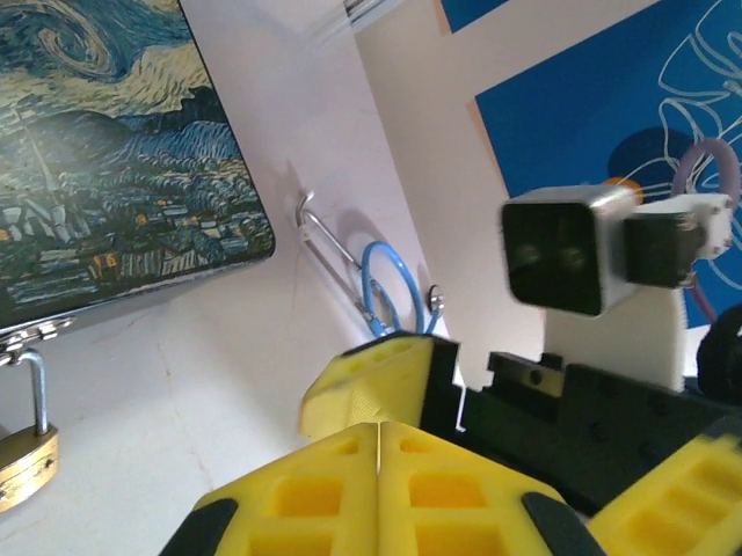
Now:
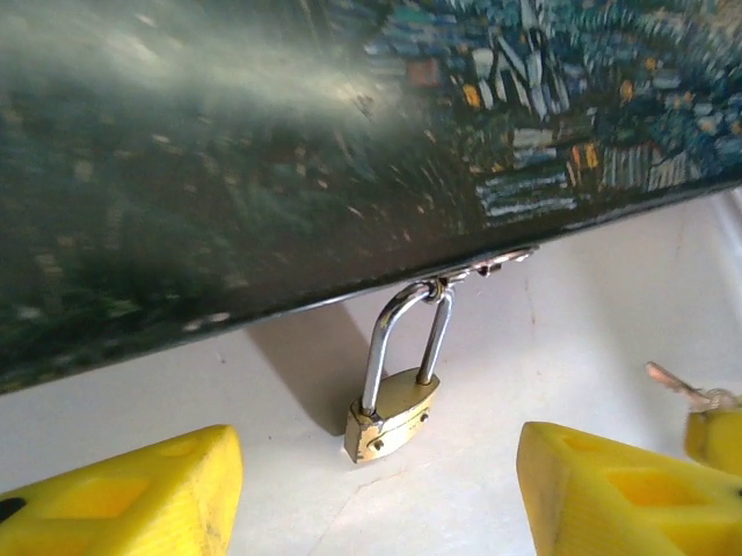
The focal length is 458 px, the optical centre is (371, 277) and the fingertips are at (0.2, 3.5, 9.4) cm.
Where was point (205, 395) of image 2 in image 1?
out of view
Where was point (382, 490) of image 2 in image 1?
[20, 541]
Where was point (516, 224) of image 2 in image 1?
[43, 305]
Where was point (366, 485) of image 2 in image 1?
[3, 540]
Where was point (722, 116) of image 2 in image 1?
[225, 227]
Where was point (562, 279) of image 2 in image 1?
[189, 338]
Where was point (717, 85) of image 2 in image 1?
[220, 209]
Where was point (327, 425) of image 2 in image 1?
out of view
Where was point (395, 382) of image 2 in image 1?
[16, 438]
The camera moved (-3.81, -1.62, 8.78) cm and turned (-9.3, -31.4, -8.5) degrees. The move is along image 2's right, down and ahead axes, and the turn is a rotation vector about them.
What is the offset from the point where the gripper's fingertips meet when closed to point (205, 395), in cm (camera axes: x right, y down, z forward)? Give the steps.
Same point in image 1: out of view, so can't triangulate
Depth ≈ 13.3 cm
Right of the camera = (x - centre x) * depth / focal length = (205 - 371) * 13.3 / 458 = -4.8 cm
Down from the camera = (y - centre y) * depth / focal length = (395 - 277) * 13.3 / 458 = 3.4 cm
From the fingertips = (right, down, depth) - fingertips = (-4.8, 3.4, 13.3) - (0.2, 3.5, 9.4) = (-5.0, -0.1, 3.9) cm
Would closing now pinch that exact spot? no
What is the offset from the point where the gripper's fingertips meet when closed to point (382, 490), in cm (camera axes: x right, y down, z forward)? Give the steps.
Same point in image 1: (20, 541)
Lens distortion: small
Corrected for the turn = (20, 541) rotated by (9.3, 31.4, 8.5) degrees = (312, 383)
Shift in y = 383 - 490 = -107 px
Pixels from centre = 383 - 277 = 106 px
Depth = (focal length * move down - pixels from centre * move ahead) / shift = (458 * (-1.62) - 106 * 8.78) / (-107) = (-741.96 - 930.68) / (-107) = -1672.64 / (-107) = 15.6 cm
Right of the camera = (x - centre x) * depth / focal length = (382 - 371) * 15.6 / 458 = 0.4 cm
Down from the camera = (y - centre y) * depth / focal length = (490 - 277) * 15.6 / 458 = 7.3 cm
From the fingertips = (right, down, depth) - fingertips = (0.4, 7.3, 15.6) - (0.2, 3.5, 9.4) = (0.2, 3.8, 6.2) cm
Would closing now pinch that exact spot? no
